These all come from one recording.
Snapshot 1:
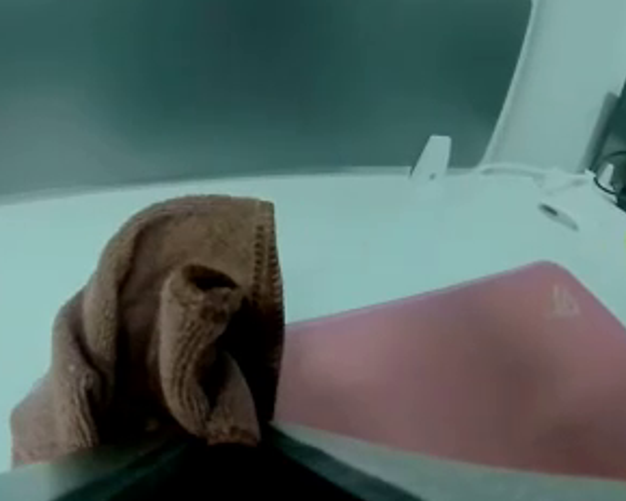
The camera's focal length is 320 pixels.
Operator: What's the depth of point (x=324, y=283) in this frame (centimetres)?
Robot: 21.9 centimeters
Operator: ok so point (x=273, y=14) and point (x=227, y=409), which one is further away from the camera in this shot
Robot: point (x=273, y=14)
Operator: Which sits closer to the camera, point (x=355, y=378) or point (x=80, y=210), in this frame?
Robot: point (x=355, y=378)
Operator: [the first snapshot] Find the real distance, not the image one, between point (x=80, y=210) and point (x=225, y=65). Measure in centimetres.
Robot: 17.1 centimeters
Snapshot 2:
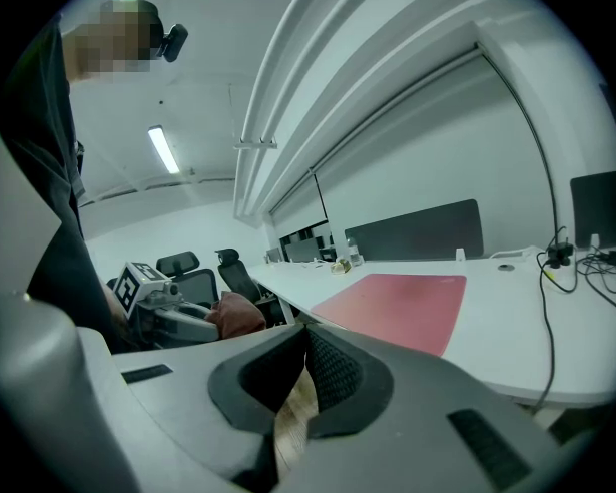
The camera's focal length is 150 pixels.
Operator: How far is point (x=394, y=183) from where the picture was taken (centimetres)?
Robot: 93.2 centimeters
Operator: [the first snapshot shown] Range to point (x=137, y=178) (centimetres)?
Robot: 25.9 centimeters
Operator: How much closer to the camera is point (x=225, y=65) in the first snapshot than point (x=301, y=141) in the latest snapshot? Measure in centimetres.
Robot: 113.7 centimeters
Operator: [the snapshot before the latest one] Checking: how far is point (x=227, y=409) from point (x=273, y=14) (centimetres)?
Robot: 27.3 centimeters
